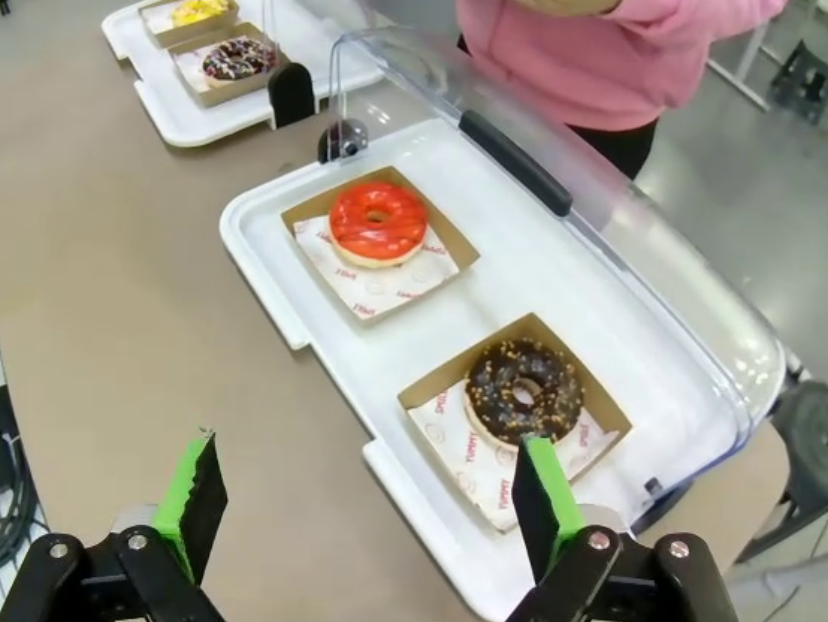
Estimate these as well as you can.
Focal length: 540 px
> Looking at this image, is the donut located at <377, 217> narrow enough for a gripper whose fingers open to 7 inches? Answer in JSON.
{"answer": true}
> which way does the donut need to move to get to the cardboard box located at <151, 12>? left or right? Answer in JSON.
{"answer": "left"}
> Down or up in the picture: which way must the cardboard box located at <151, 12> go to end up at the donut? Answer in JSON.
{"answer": "down"}
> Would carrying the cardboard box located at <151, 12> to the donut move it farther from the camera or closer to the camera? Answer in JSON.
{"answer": "closer"}
